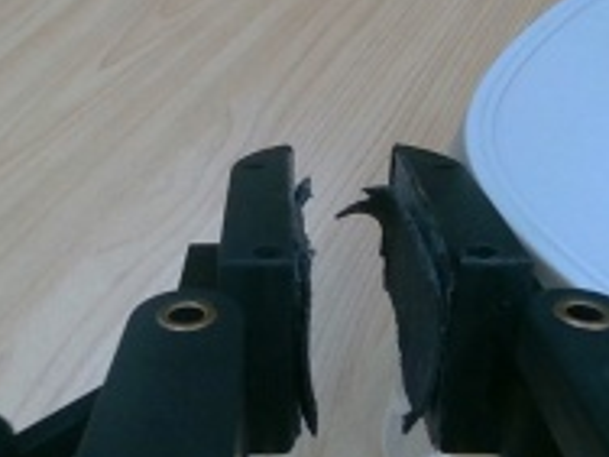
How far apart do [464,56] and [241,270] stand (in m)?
0.236

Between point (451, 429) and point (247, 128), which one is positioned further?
point (247, 128)

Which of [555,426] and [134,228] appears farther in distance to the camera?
[134,228]

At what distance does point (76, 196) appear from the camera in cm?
25.1

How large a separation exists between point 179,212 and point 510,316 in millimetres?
180

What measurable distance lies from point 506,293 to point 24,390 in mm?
172

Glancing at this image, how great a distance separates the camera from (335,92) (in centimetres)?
27.9

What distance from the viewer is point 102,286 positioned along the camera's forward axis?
0.229 meters

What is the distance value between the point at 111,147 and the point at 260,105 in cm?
5.9

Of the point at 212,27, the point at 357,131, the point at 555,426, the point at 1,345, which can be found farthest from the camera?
the point at 212,27

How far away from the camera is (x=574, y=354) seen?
6.9 centimetres

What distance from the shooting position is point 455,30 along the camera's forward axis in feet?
0.980

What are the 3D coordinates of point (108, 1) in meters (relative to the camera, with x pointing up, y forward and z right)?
(0.103, 0.315, -0.089)

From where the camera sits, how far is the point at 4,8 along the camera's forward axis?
1.033 ft

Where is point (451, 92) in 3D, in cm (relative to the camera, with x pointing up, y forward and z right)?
(5.4, 27.7, 5.8)

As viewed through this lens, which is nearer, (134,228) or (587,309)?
(587,309)

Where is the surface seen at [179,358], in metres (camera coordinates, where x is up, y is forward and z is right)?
(-0.012, 0.067, -0.012)

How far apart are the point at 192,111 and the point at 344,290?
3.88 inches

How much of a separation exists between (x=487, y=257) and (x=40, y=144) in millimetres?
226

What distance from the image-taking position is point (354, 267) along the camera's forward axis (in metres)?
0.231

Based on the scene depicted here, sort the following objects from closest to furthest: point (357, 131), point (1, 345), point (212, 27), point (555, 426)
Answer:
point (555, 426), point (1, 345), point (357, 131), point (212, 27)

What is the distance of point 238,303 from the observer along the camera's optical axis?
0.078 m

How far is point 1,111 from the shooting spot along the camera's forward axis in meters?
0.277
